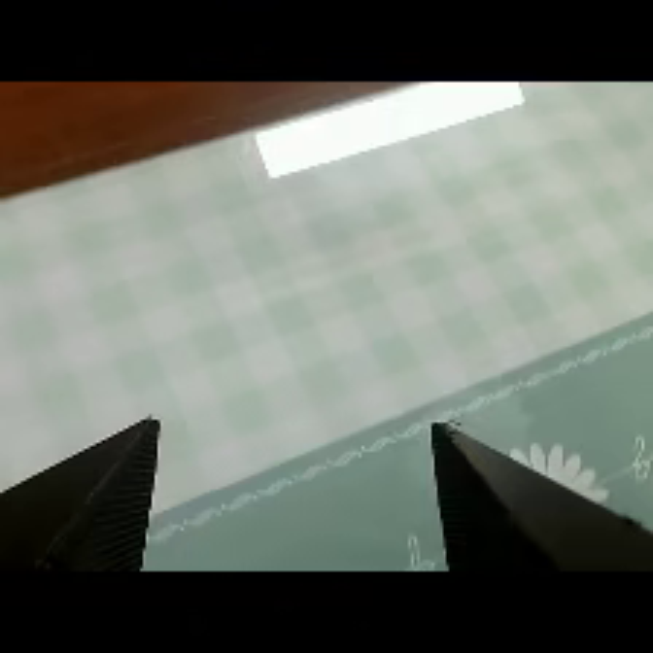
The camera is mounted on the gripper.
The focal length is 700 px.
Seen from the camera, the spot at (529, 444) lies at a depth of 26.0 inches.
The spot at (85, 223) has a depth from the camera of 28.0 inches.
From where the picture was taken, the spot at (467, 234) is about 29.5 inches away.
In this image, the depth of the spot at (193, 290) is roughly 27.2 inches.
